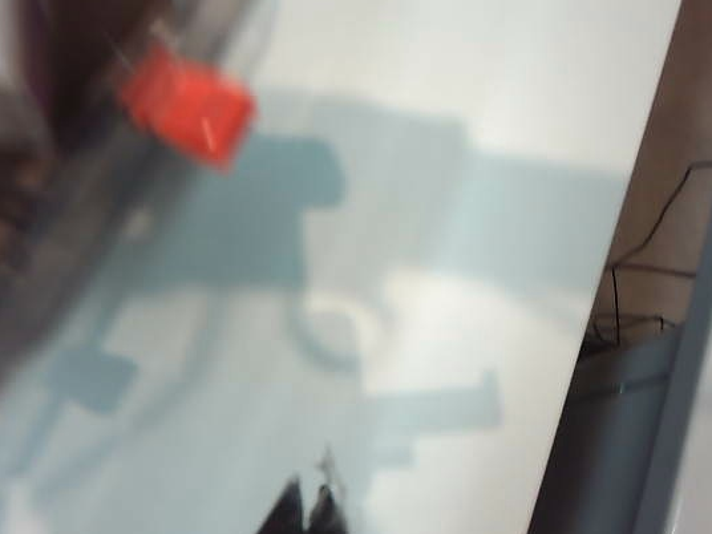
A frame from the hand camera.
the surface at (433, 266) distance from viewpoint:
0.248 m
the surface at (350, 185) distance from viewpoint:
0.252 m
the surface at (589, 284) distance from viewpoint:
0.258 m
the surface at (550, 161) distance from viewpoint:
0.272 m
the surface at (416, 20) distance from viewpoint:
0.281 m
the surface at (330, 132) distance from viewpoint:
0.257 m
